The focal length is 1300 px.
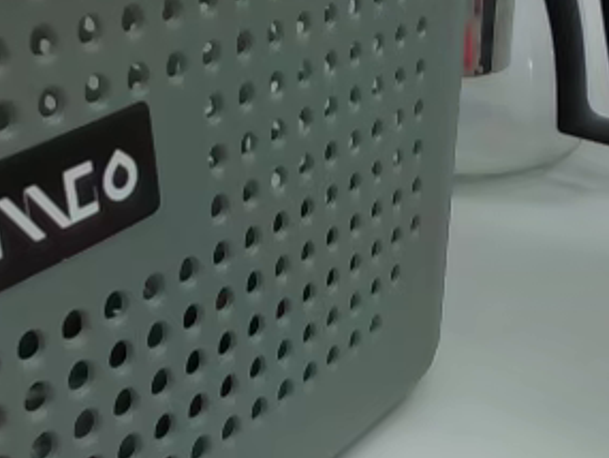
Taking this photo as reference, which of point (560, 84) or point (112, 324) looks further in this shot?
point (560, 84)

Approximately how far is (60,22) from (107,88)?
0.016 metres

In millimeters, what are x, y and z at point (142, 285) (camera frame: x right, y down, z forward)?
(-31, 11, 247)

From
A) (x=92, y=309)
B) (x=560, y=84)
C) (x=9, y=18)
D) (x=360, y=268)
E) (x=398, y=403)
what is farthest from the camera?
(x=560, y=84)

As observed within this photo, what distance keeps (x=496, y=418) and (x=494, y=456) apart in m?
0.020

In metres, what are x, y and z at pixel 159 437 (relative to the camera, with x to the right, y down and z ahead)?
(-0.030, 0.043, 0.264)

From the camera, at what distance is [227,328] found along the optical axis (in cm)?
27.2

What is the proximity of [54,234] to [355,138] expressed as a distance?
0.320 ft

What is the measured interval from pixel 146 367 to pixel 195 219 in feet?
0.100

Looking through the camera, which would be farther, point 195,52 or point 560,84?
point 560,84

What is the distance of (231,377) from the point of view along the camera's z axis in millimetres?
278

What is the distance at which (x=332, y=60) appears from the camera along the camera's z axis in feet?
0.945

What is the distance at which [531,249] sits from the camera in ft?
1.562

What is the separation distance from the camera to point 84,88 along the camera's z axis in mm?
225

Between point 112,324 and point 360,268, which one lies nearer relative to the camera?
point 112,324

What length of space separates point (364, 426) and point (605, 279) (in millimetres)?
147

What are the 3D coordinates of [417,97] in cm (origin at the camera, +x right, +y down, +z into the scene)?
(2.8, -3.2, 32.2)

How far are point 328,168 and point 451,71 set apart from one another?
0.195 ft

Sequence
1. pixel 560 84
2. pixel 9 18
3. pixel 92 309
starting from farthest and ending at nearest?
pixel 560 84
pixel 92 309
pixel 9 18

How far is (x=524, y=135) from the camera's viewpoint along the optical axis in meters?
0.569

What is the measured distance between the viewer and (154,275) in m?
0.250

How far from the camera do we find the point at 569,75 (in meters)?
0.525

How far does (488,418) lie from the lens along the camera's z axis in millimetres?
362
